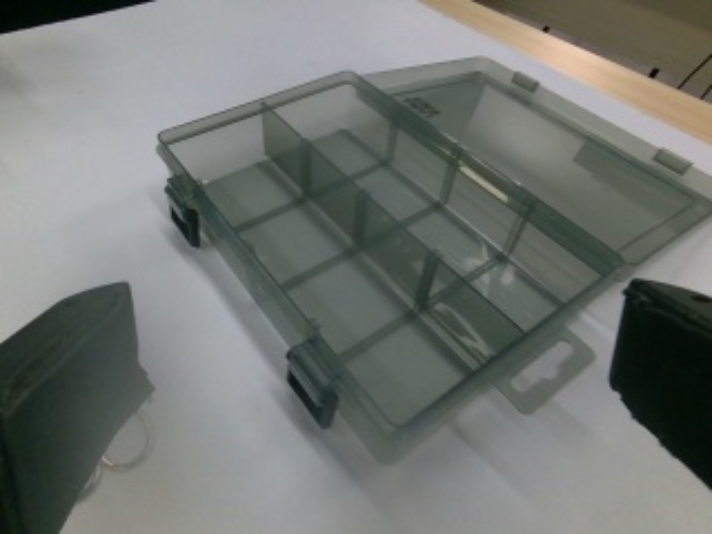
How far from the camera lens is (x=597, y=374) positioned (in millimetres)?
216

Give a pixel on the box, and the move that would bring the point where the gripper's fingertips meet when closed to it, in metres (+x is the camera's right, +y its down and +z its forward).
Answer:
(381, 239), offset (0.010, -0.022, 0.121)

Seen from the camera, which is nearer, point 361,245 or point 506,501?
point 506,501

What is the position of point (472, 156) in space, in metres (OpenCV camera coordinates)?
(0.060, -0.057, 0.254)

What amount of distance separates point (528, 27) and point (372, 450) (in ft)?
1.528

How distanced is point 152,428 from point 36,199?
16.7 centimetres

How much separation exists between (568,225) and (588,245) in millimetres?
12

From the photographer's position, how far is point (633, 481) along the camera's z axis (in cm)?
18.8

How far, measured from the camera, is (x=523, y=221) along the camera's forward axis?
24.1cm

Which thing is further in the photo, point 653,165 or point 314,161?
point 653,165

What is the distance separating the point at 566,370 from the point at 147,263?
20.6 centimetres

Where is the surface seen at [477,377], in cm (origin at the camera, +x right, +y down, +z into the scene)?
(4.1, 3.8, 16.8)

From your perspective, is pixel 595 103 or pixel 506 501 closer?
pixel 506 501

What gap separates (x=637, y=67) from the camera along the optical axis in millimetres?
1286

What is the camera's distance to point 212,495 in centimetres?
17.3

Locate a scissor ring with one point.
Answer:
(125,443)

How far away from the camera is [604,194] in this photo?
0.287 m

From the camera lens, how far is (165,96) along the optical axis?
0.343m

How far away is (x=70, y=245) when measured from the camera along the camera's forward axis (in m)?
0.247
